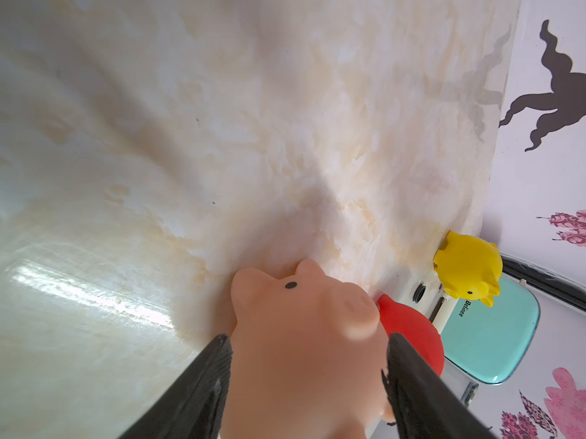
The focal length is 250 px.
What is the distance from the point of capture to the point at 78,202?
0.101 meters

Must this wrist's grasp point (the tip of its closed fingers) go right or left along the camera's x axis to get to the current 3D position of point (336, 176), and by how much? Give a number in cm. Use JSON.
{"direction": "right", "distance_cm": 3.1}

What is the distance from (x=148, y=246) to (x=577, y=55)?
602mm

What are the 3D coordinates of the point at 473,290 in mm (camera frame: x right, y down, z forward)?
(322, 118, 426)

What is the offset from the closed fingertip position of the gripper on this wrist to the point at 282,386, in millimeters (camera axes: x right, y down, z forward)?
(-9, 22, 15)

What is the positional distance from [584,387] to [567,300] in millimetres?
220

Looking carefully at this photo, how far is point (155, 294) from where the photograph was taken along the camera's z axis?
137 mm

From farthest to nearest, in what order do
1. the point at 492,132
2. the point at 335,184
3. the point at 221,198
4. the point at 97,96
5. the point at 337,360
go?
1. the point at 492,132
2. the point at 335,184
3. the point at 221,198
4. the point at 337,360
5. the point at 97,96

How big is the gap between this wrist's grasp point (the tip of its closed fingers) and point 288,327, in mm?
29

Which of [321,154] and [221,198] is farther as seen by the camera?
[321,154]

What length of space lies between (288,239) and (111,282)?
0.106 meters

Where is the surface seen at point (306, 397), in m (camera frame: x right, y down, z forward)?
(0.006, 0.072, 0.109)

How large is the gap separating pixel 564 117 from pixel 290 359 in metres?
0.623

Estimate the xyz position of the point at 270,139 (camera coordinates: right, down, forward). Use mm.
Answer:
(-13, -44, 144)

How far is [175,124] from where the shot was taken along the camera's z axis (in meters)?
0.112

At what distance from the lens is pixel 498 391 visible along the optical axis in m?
0.692

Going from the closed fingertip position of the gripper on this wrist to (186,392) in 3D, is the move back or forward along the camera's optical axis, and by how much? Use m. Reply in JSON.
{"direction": "back", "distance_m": 0.027}

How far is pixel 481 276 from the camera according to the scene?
41.6cm

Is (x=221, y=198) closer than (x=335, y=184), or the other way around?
(x=221, y=198)

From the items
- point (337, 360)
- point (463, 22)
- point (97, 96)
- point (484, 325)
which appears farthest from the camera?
point (484, 325)

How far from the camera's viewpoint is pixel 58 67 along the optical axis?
8.4cm

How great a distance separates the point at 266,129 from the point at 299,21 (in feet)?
0.182

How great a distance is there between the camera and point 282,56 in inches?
5.12

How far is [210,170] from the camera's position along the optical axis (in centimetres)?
13.0

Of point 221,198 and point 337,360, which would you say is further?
point 221,198

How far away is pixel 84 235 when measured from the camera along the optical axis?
107mm

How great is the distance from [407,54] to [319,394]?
23.2 cm
